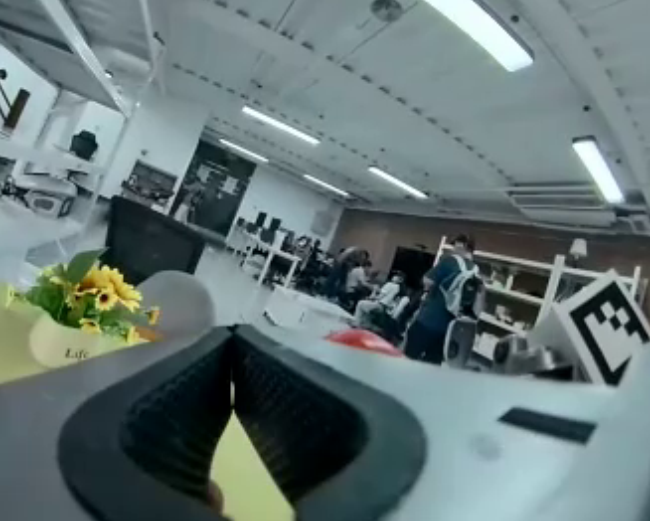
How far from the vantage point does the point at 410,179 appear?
491.9cm

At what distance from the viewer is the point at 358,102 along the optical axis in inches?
130.13

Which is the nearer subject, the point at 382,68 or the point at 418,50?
the point at 418,50

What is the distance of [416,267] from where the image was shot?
536.2cm

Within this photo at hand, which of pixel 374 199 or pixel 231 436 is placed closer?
pixel 231 436

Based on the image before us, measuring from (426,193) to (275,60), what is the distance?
3259 mm

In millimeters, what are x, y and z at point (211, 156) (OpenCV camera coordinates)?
(-1891, -1766, 4685)

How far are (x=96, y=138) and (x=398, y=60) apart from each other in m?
5.030

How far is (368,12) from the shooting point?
6.164 ft

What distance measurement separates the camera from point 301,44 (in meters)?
2.465

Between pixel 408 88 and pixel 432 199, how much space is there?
2.804 metres

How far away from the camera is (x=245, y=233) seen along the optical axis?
16.418 feet

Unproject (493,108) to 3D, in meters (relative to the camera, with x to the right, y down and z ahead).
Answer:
(1.698, -1.318, 2.654)

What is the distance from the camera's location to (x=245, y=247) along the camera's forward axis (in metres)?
5.233

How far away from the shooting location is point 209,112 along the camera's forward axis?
448.1 centimetres

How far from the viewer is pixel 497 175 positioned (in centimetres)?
398.0

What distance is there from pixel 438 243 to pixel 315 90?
10.589ft

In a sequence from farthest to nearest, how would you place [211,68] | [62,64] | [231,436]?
[211,68], [62,64], [231,436]

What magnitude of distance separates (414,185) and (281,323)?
2891 mm

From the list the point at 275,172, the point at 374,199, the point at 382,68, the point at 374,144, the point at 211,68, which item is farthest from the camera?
the point at 374,199

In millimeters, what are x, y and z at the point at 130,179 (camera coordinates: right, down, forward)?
(-3296, -1286, 4295)

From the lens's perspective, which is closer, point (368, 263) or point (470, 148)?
point (470, 148)

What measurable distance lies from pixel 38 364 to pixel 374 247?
18.054 feet
